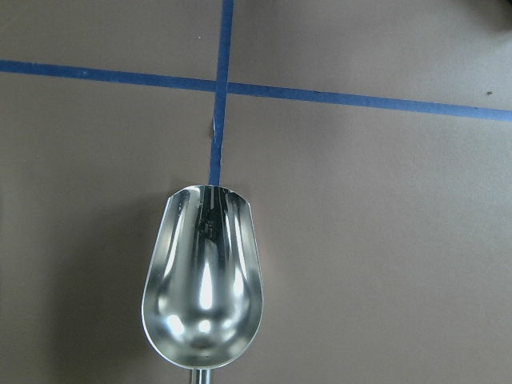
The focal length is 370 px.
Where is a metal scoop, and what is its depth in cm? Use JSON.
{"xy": [203, 292], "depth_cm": 31.3}
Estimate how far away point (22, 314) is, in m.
0.322
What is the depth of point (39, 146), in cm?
31.9
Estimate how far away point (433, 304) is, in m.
0.362
